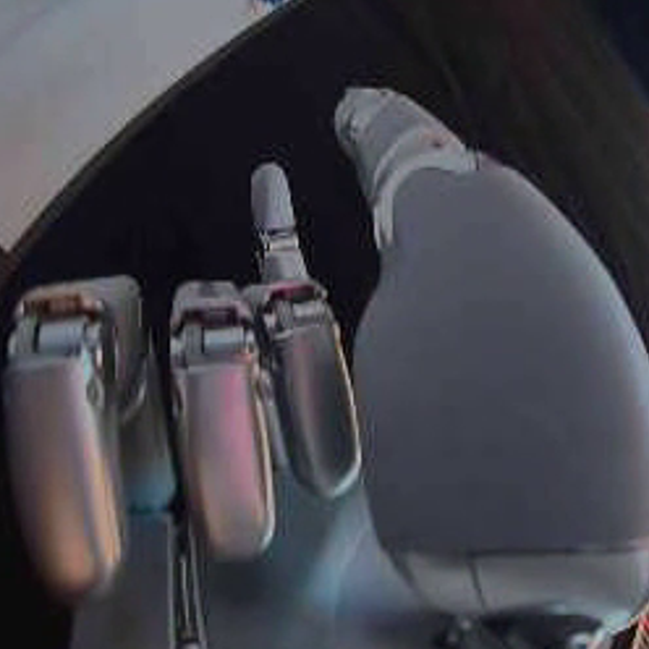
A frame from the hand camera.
How far away from the viewer does the spot at pixel (116, 48) sit, in centimetres? Roughly is fine. Reply in plain English. It's roughly 14cm from the lens.
Distance from the spot at pixel (187, 43) to the spot at pixel (142, 17), in centimetres? Roughly is fine. Reply in plain English. About 5cm apart.
Work out how far the spot at pixel (249, 22) is from the spot at pixel (116, 48). Give it in centimetres. Roughly is fine. Reply in plain English. Around 13cm, point to point.
How far does the camera sit from the spot at pixel (87, 105), in centimetres? Roughly is fine. Reply in plain English. Somewhere near 15cm.
Which is more close to camera, the spot at pixel (142, 17) or the spot at pixel (249, 22)? Reply in plain English. the spot at pixel (142, 17)
Estimate how far from the lens the spot at pixel (231, 22) is. Give it in centimetres. Roughly is fine. Reply in plain English. I'd say 22cm.
